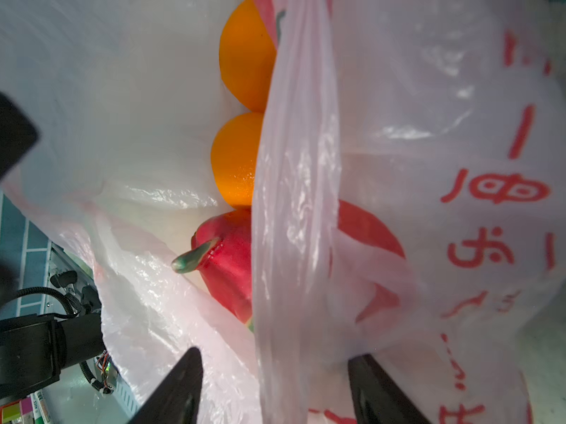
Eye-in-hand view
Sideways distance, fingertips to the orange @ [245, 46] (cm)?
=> Left: 1.5 cm.
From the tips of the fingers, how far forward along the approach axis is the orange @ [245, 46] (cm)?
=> 13.9 cm.
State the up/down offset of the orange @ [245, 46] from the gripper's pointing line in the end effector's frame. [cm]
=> Up: 11.5 cm.
